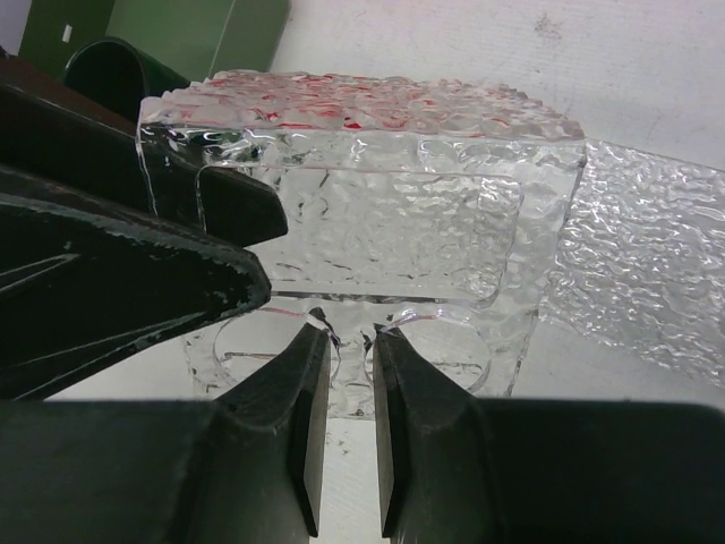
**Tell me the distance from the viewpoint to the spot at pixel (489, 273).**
0.11 metres

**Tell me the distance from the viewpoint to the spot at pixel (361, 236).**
0.11 metres

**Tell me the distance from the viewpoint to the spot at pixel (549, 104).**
0.28 metres

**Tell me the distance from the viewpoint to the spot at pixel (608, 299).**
0.27 metres

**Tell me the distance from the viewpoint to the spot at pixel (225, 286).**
0.09 metres

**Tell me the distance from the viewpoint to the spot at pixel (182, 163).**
0.10 metres

